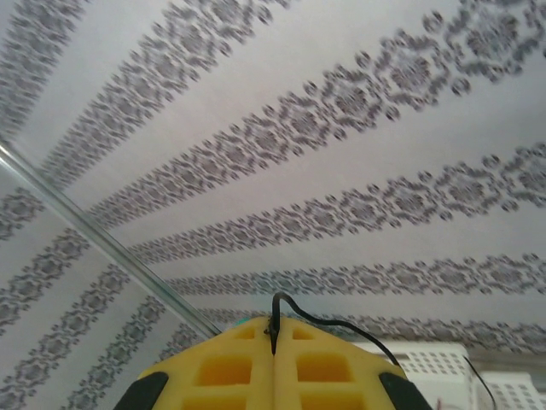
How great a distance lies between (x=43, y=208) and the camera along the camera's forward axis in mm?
780

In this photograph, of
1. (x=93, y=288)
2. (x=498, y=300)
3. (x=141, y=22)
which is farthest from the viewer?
(x=93, y=288)

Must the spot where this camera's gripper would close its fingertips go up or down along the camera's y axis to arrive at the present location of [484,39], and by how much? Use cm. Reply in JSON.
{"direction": "up", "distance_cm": 15.9}

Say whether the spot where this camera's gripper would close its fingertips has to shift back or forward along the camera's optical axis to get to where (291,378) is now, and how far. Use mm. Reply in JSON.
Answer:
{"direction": "back", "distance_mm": 31}

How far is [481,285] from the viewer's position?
414 millimetres

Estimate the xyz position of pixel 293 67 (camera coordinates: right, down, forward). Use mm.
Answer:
(20, -136, 323)

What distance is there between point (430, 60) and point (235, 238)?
42.1cm

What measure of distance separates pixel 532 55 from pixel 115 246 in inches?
34.88

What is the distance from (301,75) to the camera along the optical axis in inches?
12.82

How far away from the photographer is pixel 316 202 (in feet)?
1.455

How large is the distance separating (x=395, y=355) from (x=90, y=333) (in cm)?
69.7

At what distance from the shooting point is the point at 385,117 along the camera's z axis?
0.318 m

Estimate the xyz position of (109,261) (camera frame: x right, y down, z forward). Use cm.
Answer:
(-42.3, 13.7, 86.3)

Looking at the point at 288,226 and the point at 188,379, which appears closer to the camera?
the point at 188,379

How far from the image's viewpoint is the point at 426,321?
1.702 ft

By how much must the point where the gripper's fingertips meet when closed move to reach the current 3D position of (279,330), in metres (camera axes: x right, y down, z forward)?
(0.001, -0.006, -0.012)

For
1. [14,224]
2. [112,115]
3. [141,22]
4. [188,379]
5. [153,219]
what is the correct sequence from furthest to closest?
1. [14,224]
2. [153,219]
3. [112,115]
4. [141,22]
5. [188,379]

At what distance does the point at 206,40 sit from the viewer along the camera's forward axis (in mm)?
344

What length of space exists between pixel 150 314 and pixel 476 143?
2.884 feet

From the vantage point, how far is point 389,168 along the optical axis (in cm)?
35.6

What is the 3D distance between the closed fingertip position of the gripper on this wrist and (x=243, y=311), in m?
0.773

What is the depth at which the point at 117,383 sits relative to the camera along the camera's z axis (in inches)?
32.65

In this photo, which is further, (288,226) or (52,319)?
(52,319)

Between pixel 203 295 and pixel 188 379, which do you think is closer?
pixel 188 379

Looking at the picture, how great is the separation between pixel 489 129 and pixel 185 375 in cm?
31.4

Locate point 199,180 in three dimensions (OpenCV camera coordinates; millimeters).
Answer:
(-115, -44, 524)

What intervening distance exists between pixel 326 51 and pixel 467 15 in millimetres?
111
